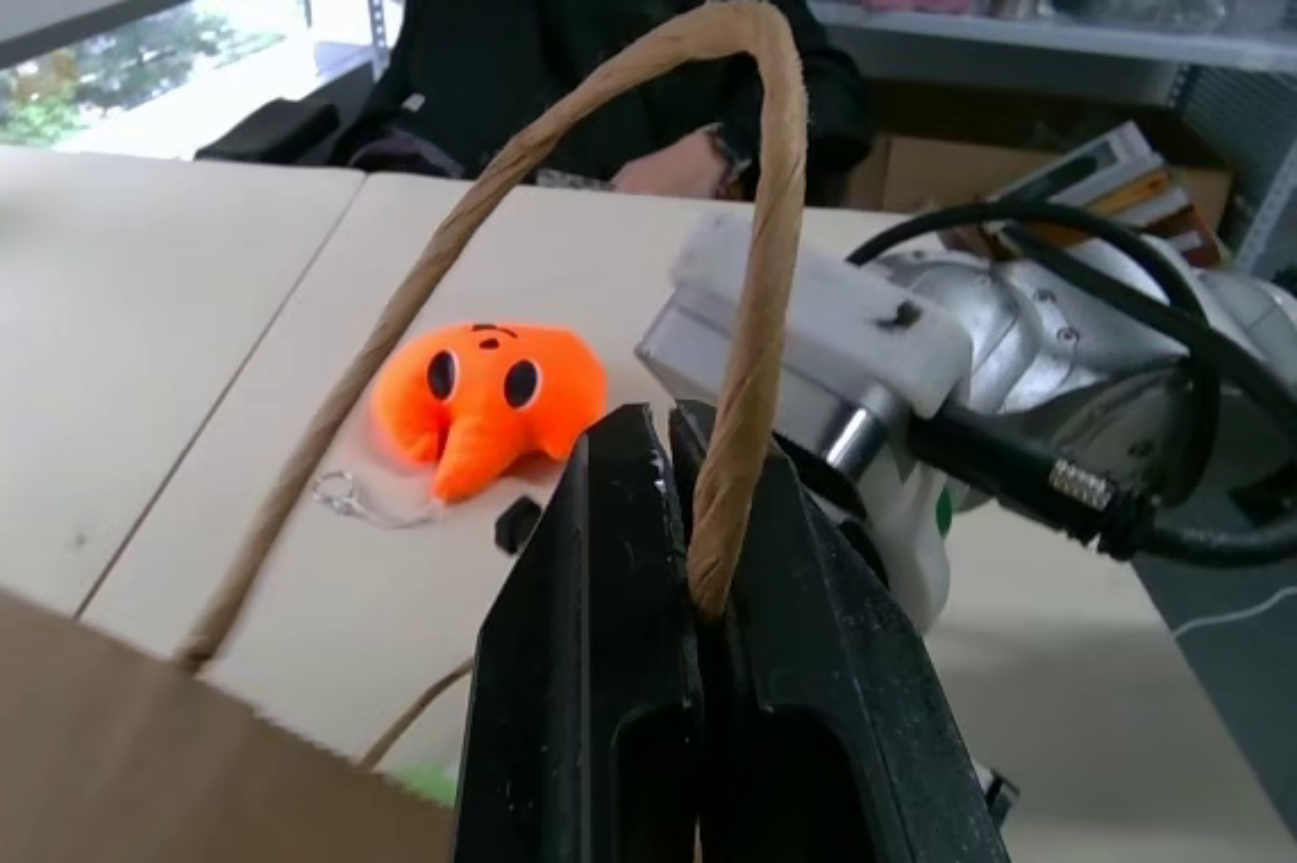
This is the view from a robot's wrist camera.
Please report the distance between the lens and the dark jacket at (x=512, y=19). 954 millimeters.
Give the 3D distance separating the orange plush toy at (x=471, y=398) and the dark jacket at (x=512, y=19). 702 millimeters.
Need to know how long the orange plush toy at (x=471, y=398) is before moving on. 96 millimeters.
How far away does the orange plush toy at (x=471, y=398) sit from the point where this was shot? 376 millimeters.
